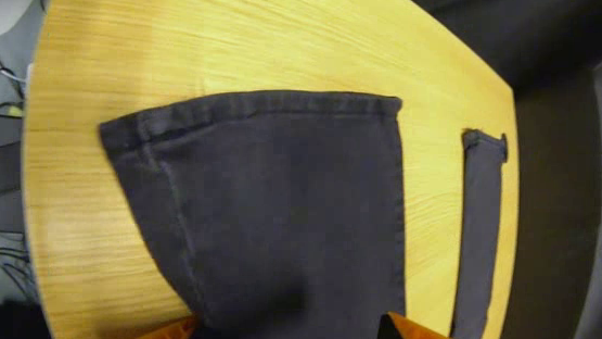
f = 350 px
The distance between the lens and pixel [316, 210] is 7.5 inches.
Of pixel [489, 174] and pixel [276, 44], the camera is farther from pixel [489, 174].
Along the camera's viewing axis, pixel [171, 324] is 5.3 inches out.
The range from the camera to pixel [126, 13] is 4.8 inches.
Pixel [285, 95] has a depth from the camera of 7.1 inches.
